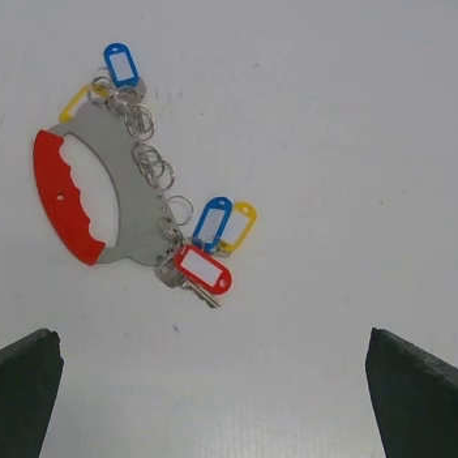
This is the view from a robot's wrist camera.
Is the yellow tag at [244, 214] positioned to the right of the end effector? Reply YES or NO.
YES
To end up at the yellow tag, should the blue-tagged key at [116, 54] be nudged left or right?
right
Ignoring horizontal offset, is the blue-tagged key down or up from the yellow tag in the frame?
up
